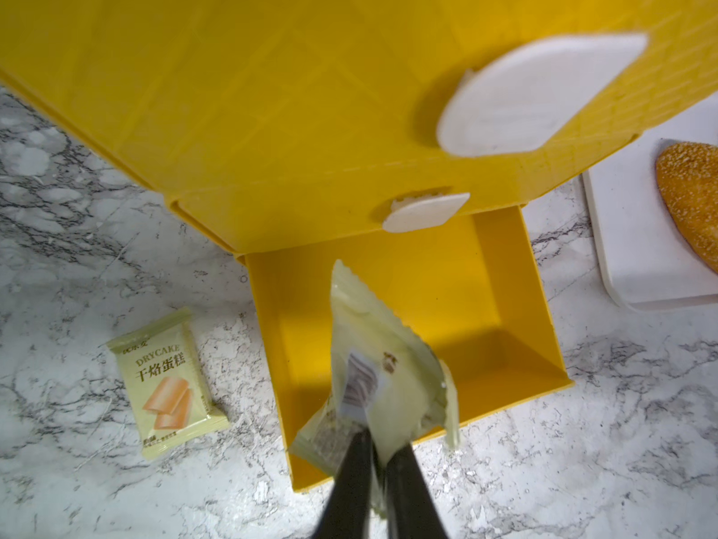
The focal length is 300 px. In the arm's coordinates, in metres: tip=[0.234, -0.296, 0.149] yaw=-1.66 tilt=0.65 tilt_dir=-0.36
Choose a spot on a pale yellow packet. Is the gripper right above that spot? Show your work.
Pale yellow packet: at (177, 414)
Spot straight below the gripper: (374, 445)
Offset right in the image ≈ -0.105 m
Offset up in the image ≈ -0.019 m, after correcting for the viewing angle (in raw pixels, the point is above the landing spot)
Image right, in the arm's axes = (cos(yaw), sin(yaw)) = (cos(-1.66), sin(-1.66)) = (-0.089, -0.996)
Image up, in the arm's axes = (-sin(yaw), cos(yaw)) = (0.996, -0.089)
Move = offset right * image right + offset up * image up = -0.105 * (-0.089, -0.996) + (-0.019) * (0.996, -0.089) = (-0.010, 0.106) m
Target = tip + move = (0.234, -0.296) + (-0.010, 0.106) = (0.224, -0.190) m
Distance to move = sqrt((-0.010)^2 + 0.106^2) = 0.106 m
Lined up (within 0.02 m)? 0.106 >= 0.02, so no
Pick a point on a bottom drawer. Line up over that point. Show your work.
Bottom drawer: at (455, 277)
Spot straight below the gripper: (374, 445)
Offset right in the image ≈ 0.099 m
Offset up in the image ≈ 0.072 m
Image right, in the arm's axes = (cos(yaw), sin(yaw)) = (cos(-1.66), sin(-1.66)) = (-0.089, -0.996)
Image up, in the arm's axes = (-sin(yaw), cos(yaw)) = (0.996, -0.089)
Move = offset right * image right + offset up * image up = 0.099 * (-0.089, -0.996) + 0.072 * (0.996, -0.089) = (0.063, -0.105) m
Target = tip + move = (0.234, -0.296) + (0.063, -0.105) = (0.297, -0.401) m
Distance to move = sqrt(0.063^2 + (-0.105)^2) = 0.122 m
Lined up to begin with (within 0.02 m)? 0.122 >= 0.02, so no
